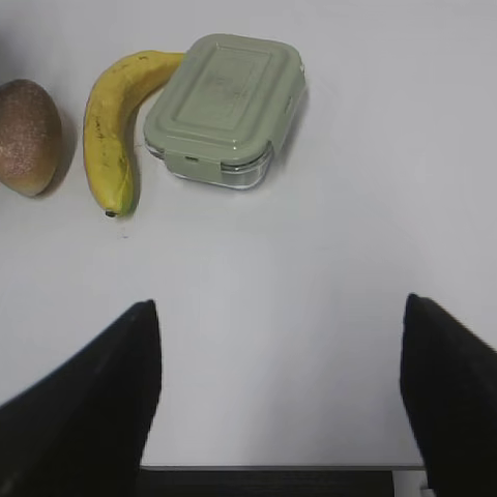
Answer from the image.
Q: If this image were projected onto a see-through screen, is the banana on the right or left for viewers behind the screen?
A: right
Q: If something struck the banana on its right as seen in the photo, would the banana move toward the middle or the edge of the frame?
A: the edge
